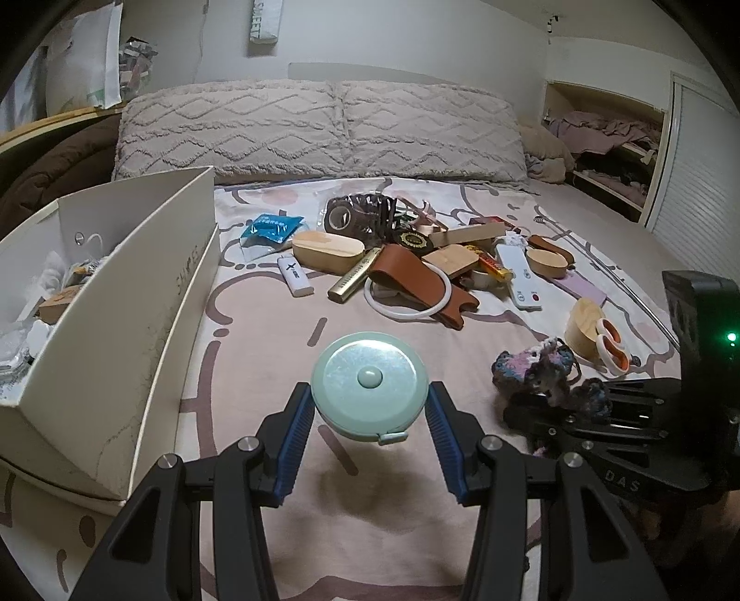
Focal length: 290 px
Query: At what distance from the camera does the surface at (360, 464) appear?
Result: 14.4 cm
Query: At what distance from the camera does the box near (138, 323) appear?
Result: 11.3 cm
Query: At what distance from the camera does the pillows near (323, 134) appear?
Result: 63.7 cm
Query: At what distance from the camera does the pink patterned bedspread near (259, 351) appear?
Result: 20.4 cm
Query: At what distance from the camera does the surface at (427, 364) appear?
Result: 20.7 cm
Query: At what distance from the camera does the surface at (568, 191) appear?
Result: 95.5 cm
